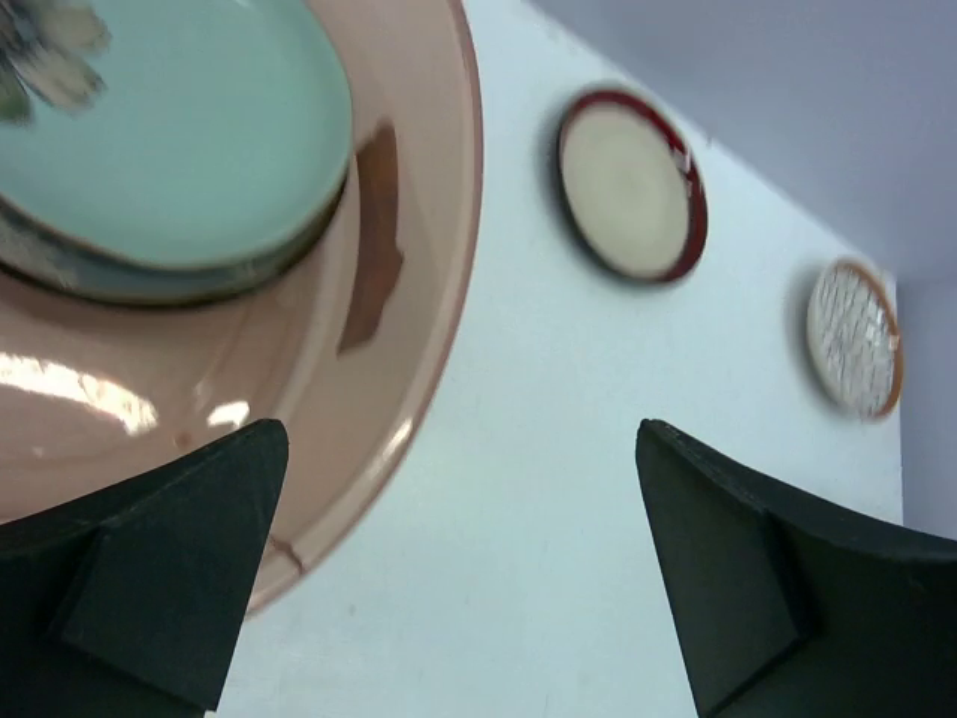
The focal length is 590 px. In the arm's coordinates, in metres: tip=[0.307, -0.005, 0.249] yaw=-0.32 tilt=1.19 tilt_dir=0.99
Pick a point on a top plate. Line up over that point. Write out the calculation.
Top plate: at (211, 145)
Spot straight below the gripper: (251, 471)
Error right in the image ≈ -0.048 m
Error up in the image ≈ 0.167 m
Image right, in the arm's axes = (cos(yaw), sin(yaw)) = (cos(-0.32), sin(-0.32)) = (0.949, -0.315)
Image up, in the arm's axes = (-sin(yaw), cos(yaw)) = (0.315, 0.949)
Move = error right * image right + error up * image up = -0.048 * (0.949, -0.315) + 0.167 * (0.315, 0.949) = (0.007, 0.174) m
Goal = tip + move = (0.307, -0.005) + (0.007, 0.174) = (0.314, 0.169) m
Distance to move = sqrt(0.007^2 + 0.174^2) = 0.174 m
Lined up before the move (within 0.02 m)? 0.174 >= 0.02, so no
